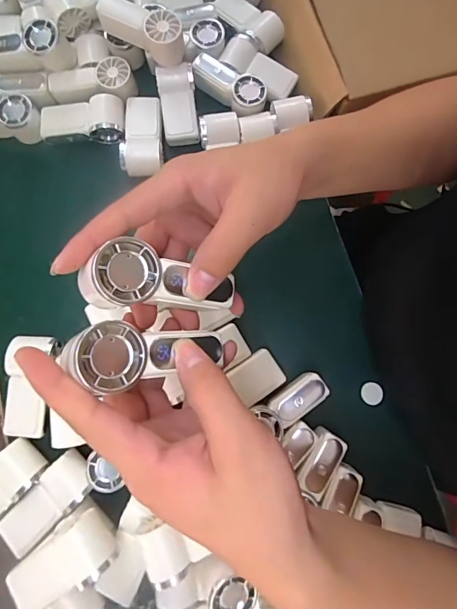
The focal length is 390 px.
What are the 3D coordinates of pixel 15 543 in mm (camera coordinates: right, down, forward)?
(-194, 213, 395)

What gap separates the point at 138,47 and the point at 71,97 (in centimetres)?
9.2

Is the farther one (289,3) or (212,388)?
(289,3)

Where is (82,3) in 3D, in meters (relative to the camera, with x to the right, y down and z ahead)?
(-0.154, -0.319, 0.376)

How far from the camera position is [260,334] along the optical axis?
45.4cm

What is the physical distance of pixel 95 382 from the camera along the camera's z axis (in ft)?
0.720

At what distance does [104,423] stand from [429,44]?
0.679 meters

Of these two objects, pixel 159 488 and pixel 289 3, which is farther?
pixel 289 3

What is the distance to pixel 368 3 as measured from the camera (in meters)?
0.470

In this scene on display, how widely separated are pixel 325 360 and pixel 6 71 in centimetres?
46.9

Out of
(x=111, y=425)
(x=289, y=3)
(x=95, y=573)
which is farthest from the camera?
(x=289, y=3)

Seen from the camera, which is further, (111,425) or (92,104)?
(92,104)

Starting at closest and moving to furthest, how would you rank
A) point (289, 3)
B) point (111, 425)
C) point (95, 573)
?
point (111, 425), point (95, 573), point (289, 3)

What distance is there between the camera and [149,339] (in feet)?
0.802

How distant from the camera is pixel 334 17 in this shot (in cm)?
49.0

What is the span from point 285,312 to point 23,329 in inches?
11.41

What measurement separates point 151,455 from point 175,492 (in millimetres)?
22

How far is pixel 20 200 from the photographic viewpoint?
454 mm

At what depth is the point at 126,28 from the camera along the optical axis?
374 millimetres

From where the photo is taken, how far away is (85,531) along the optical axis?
0.356 metres

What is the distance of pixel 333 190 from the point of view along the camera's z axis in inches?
12.70

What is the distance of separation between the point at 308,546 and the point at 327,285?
0.896 ft

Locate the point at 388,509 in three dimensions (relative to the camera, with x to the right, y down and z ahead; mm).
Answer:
(152, 189, 404)
